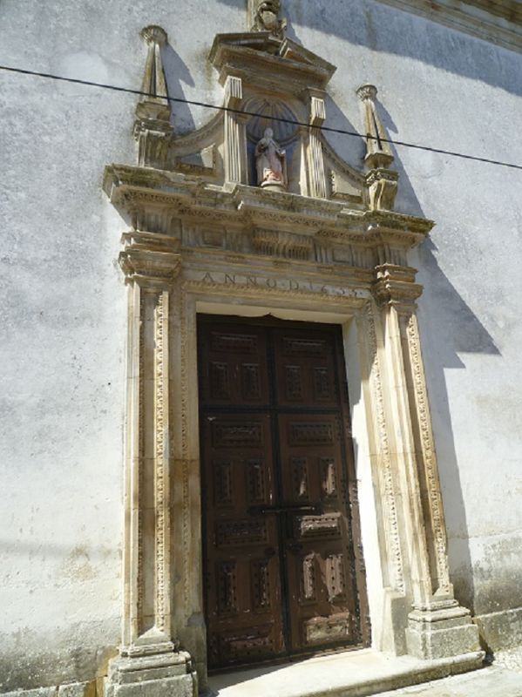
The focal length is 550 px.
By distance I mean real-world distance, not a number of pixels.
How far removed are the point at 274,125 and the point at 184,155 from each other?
1134 millimetres

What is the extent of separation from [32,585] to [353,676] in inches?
91.5

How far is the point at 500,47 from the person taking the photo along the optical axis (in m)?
7.06

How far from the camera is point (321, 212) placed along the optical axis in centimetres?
490

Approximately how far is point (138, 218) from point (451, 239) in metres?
3.34

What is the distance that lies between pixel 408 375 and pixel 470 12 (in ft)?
16.3

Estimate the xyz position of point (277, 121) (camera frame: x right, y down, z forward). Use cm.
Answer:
(16, -224, 545)

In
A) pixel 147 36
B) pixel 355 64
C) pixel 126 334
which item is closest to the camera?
pixel 126 334

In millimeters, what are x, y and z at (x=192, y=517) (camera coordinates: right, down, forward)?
(-499, 1228, 3996)

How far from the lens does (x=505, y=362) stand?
5.66 metres

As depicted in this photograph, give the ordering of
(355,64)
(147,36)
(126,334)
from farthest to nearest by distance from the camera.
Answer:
(355,64) → (147,36) → (126,334)

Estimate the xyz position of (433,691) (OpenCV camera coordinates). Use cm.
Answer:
(122, 243, 390)

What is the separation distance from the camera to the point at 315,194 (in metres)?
5.16

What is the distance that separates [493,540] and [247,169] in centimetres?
410

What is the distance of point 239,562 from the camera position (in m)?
4.38

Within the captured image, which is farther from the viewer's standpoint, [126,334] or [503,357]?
[503,357]

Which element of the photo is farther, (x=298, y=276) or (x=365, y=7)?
(x=365, y=7)

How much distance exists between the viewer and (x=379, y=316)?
5.14 metres

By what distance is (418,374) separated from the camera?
196 inches

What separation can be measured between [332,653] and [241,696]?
1111 millimetres

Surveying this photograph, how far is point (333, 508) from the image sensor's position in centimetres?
482

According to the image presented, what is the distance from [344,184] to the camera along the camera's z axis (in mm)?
5434

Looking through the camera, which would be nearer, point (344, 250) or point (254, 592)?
point (254, 592)
